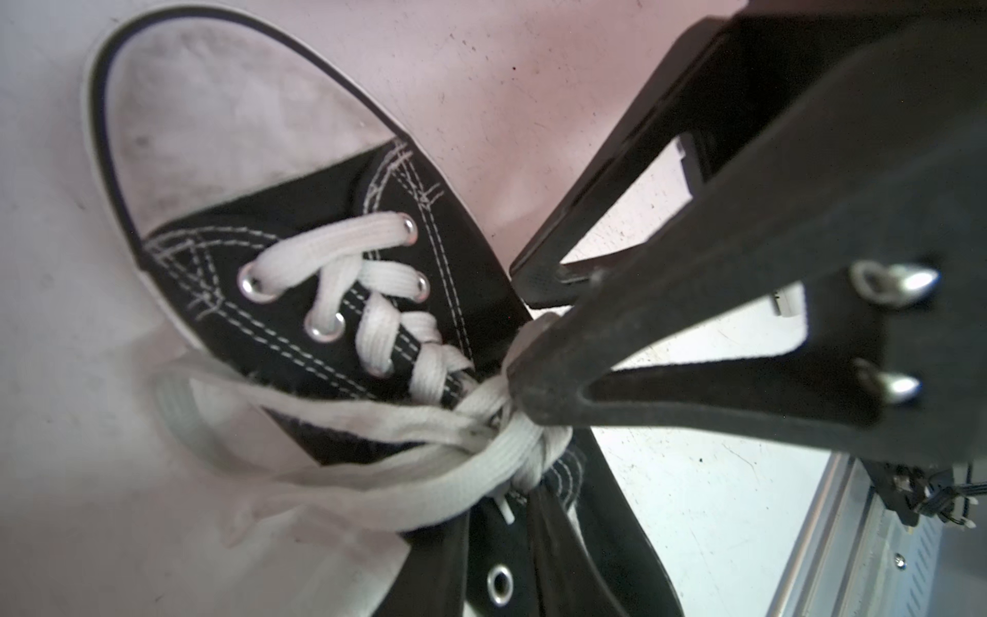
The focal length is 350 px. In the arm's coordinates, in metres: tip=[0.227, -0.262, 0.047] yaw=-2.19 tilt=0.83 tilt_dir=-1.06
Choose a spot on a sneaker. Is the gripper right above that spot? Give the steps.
Sneaker: at (316, 264)
Going straight down, the gripper lands at: (485, 493)
Gap right in the image ≈ -0.051 m
Gap up in the image ≈ 0.054 m
Image right, in the arm's axes = (cos(yaw), sin(yaw)) = (cos(-2.19), sin(-2.19)) = (-0.580, -0.814)
Image up, in the arm's axes = (-sin(yaw), cos(yaw)) = (0.814, -0.580)
Move = gap right × image right + gap up × image up = -0.051 × (-0.580, -0.814) + 0.054 × (0.814, -0.580) = (0.074, 0.010) m
Target = tip + move = (0.227, -0.262) + (0.074, 0.010) = (0.301, -0.252) m
Length of the move = √(0.074² + 0.010²) = 0.075 m
Lined up (within 0.02 m)? 0.075 ≥ 0.02, so no
